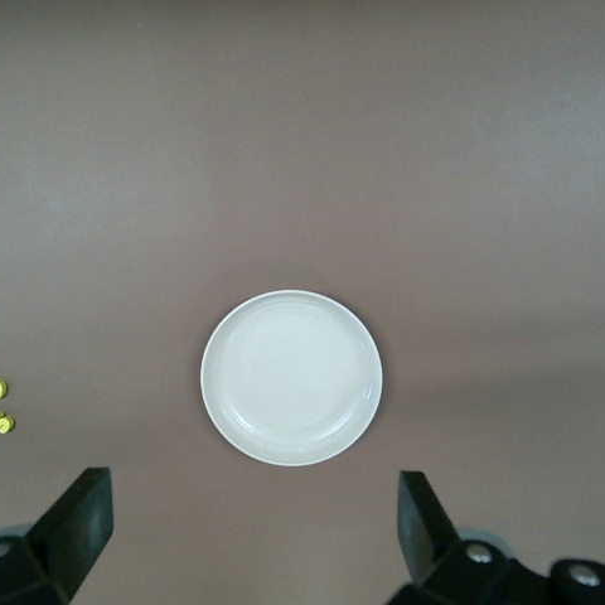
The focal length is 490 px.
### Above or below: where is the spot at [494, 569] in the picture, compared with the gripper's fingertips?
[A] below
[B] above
[A]

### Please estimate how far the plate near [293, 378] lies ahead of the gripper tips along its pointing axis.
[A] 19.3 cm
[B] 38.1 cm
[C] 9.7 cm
[B]

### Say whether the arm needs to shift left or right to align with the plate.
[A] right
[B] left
[A]

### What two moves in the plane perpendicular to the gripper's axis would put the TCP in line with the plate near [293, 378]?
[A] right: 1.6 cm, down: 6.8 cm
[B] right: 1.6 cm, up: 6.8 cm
[A]

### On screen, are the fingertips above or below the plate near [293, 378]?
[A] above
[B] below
[B]

